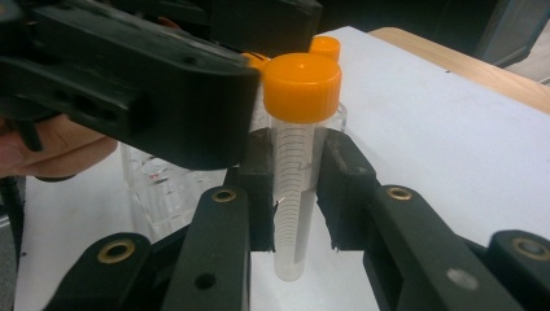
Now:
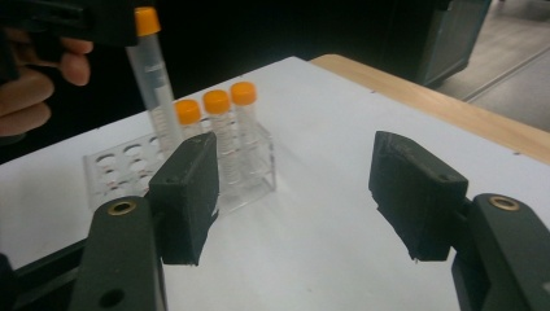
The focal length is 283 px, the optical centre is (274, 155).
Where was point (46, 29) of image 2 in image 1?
moved
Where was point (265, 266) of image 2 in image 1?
[329, 270]
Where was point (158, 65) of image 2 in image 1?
moved
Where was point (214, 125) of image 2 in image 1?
hidden
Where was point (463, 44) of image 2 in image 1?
[528, 31]
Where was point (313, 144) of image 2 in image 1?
[380, 127]
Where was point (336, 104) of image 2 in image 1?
[405, 83]
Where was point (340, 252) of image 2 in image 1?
hidden
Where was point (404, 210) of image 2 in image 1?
on the gripper
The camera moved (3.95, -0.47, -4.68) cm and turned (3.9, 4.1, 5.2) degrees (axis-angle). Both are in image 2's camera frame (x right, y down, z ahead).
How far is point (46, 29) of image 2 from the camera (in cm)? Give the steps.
In image 1: it moved, so can't triangulate
Depth by eye ~ 13.6 cm
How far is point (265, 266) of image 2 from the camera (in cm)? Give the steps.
In image 1: (329, 270)
Lens distortion: small
With the camera's turn undone = (329, 270) rotated by (-3.9, -4.1, -5.2) degrees = (321, 287)
Shift in x = 321 - 265 = 56 px
Pixels from centre = 321 - 274 = 47 px
Depth = (focal length * move right - pixels from centre * move ahead) / shift = (283 * 3.95 - 47 * (-4.68)) / 56 = (1117.85 - (-219.96)) / 56 = 1337.81 / 56 = 23.9 cm
